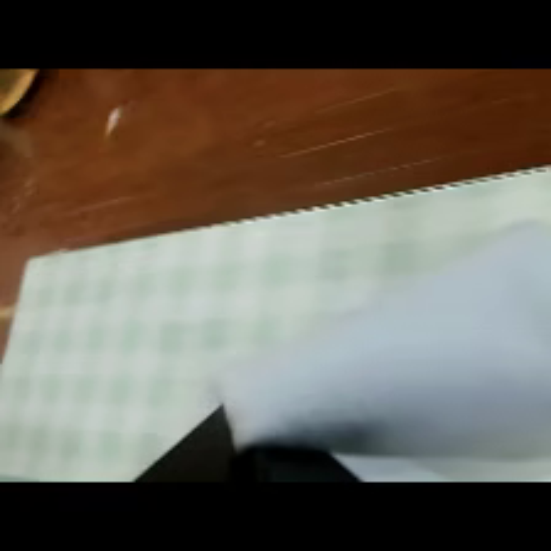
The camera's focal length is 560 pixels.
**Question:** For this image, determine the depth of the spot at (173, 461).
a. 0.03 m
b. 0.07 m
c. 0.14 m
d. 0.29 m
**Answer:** c

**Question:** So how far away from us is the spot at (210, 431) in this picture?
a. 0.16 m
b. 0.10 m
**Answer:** a

